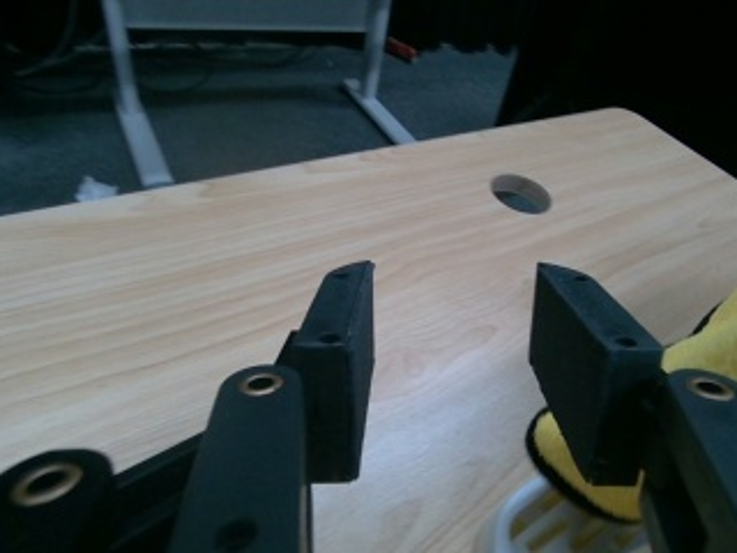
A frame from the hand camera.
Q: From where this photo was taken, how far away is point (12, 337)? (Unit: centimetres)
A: About 23.6 cm.
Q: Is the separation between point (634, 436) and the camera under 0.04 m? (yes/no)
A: No.
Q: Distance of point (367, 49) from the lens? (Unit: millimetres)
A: About 1613 mm.
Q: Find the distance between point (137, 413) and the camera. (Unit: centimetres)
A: About 21.9 cm.
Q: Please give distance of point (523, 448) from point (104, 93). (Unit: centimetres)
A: About 166.9 cm.
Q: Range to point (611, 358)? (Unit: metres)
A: About 0.070 m.
